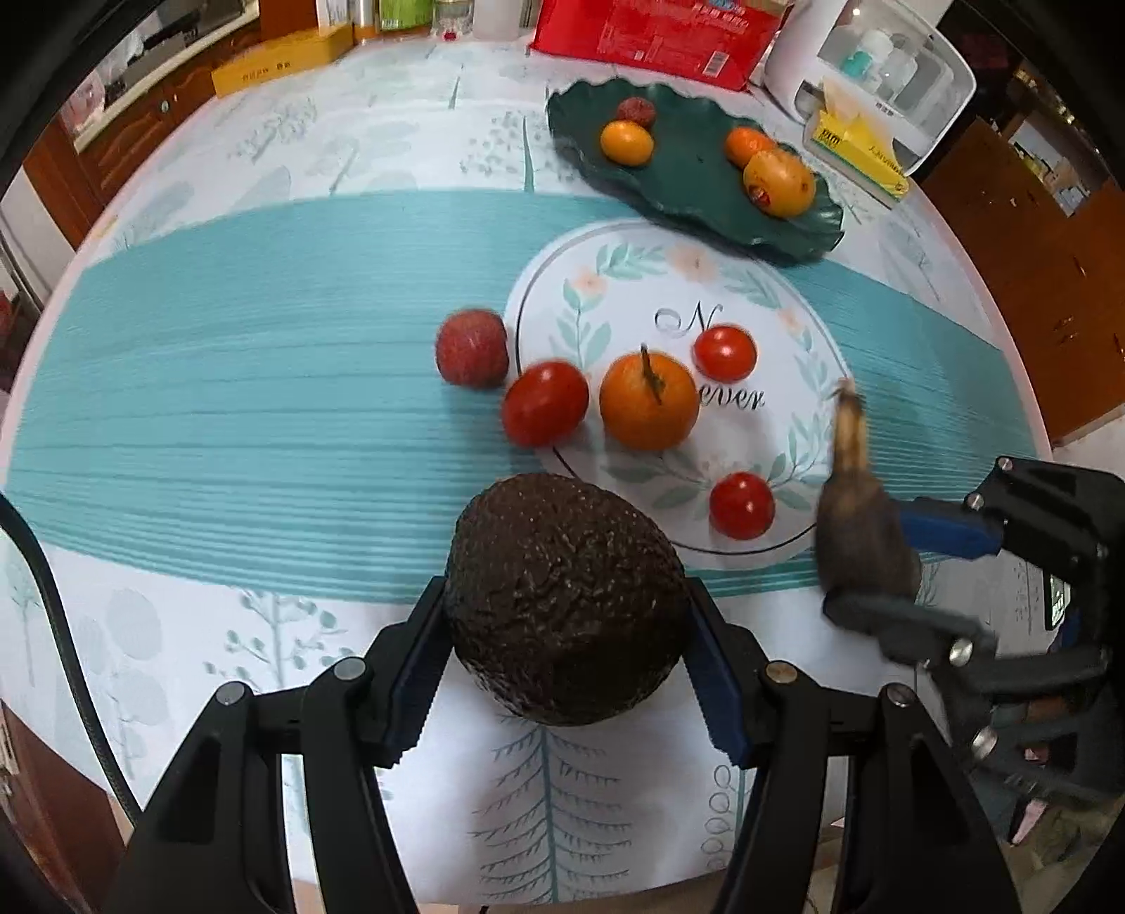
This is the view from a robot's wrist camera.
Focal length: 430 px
Can you estimate how wide the mandarin actually is, in cm? Answer in JSON. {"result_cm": 3.8}
I'm trying to figure out if the red lychee or the green leaf-shaped plate is closer to the camera. Which? Answer in JSON. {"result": "red lychee"}
What's the depth of the mandarin in this frame, in cm? Answer in JSON. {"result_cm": 14.8}
